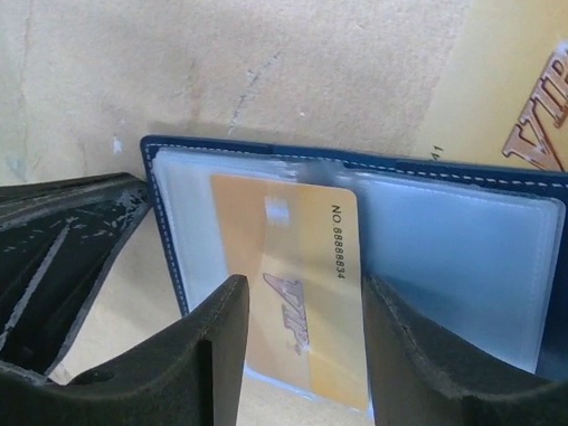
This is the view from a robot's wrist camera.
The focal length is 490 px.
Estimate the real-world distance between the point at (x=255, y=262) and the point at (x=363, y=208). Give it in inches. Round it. 2
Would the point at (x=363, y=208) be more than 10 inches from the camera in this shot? No.
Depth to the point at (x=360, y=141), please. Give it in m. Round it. 0.14
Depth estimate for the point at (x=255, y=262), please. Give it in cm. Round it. 18
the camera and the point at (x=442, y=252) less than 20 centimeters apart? Yes.
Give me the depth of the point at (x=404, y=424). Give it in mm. 80
